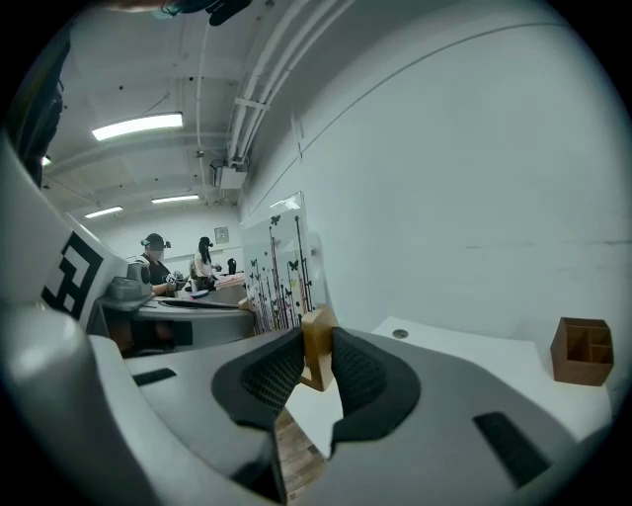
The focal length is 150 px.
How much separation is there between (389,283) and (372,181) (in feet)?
2.136

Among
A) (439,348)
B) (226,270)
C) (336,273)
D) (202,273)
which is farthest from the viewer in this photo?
(226,270)

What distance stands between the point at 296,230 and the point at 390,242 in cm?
85.5

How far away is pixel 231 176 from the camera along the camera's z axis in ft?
8.680

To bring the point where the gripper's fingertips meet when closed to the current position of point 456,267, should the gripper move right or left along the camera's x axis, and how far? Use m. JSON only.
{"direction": "right", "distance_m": 0.667}

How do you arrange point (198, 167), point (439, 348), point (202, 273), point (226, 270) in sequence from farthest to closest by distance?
1. point (226, 270)
2. point (198, 167)
3. point (202, 273)
4. point (439, 348)

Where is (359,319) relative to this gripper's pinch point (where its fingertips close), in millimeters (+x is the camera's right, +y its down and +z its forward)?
(344, 481, 1033)

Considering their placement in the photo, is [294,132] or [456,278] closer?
[456,278]

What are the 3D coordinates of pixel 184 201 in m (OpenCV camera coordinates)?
(-4.143, -1.639, 3.550)

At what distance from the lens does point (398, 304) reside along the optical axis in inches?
33.57

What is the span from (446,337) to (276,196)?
7.559 feet

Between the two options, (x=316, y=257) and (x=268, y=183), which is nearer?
(x=316, y=257)

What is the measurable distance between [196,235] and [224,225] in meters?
1.000

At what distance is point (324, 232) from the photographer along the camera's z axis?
52.19 inches

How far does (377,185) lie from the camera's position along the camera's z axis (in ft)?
2.736

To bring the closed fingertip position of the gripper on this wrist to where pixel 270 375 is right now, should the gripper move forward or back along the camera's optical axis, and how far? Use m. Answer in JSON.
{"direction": "back", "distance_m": 0.040}

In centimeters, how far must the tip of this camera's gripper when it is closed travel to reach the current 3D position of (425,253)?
81.1

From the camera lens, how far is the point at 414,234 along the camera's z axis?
0.719 metres

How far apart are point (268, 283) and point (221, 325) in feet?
0.178

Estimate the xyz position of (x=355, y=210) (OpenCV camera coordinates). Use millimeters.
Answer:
(257, -311, 1013)

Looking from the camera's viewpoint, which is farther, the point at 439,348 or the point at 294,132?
the point at 294,132

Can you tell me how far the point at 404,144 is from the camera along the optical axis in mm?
640

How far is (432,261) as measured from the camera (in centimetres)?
66.1

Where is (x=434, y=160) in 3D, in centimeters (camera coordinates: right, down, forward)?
(56.2, -45.6, 54.9)

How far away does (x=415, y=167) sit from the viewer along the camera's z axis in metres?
0.633

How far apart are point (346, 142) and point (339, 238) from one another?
0.739m

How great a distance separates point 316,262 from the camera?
56.30 inches
